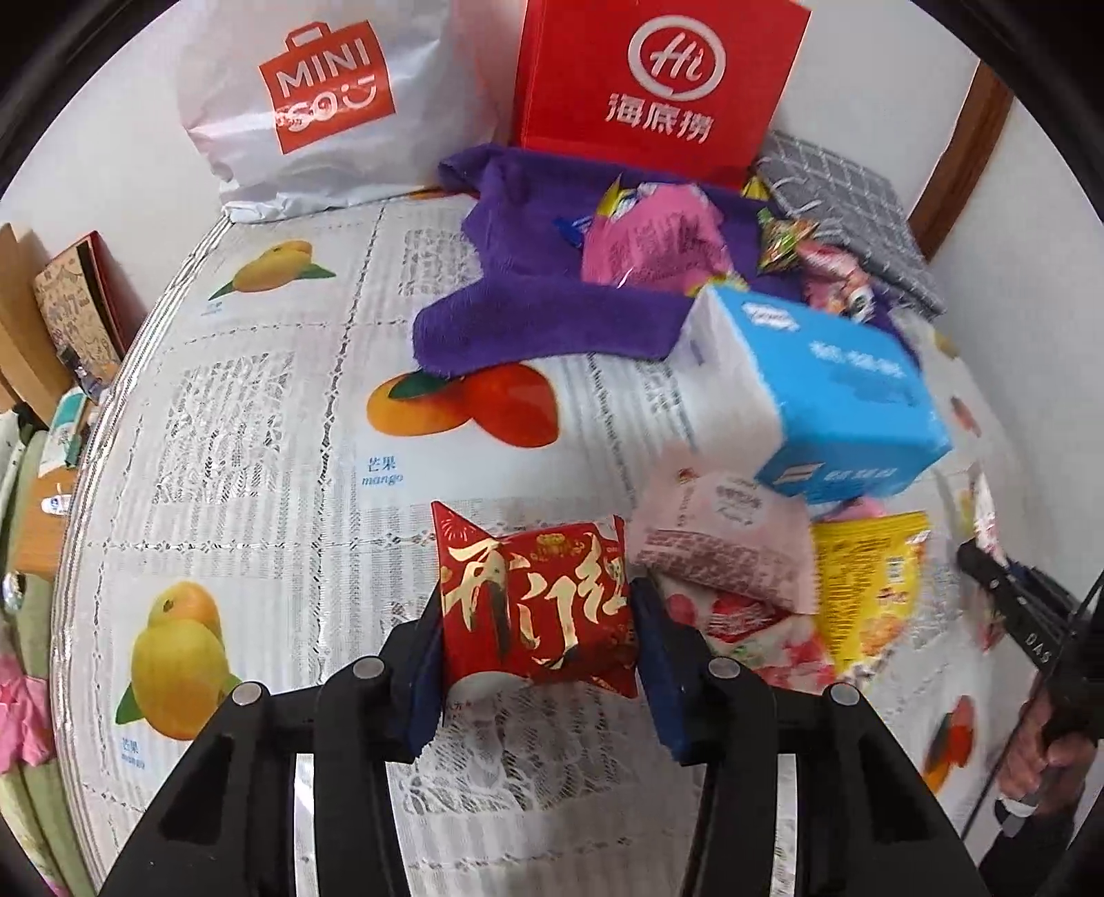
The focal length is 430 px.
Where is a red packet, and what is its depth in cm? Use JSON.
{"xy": [535, 608], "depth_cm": 8.8}
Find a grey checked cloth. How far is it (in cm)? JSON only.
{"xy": [856, 207], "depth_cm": 35.7}
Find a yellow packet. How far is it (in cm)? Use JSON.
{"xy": [868, 562], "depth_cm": 12.5}
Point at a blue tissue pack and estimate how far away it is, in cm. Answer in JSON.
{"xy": [833, 415], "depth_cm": 13.6}
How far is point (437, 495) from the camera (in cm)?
15.8
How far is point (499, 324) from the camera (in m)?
0.183
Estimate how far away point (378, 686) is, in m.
0.068
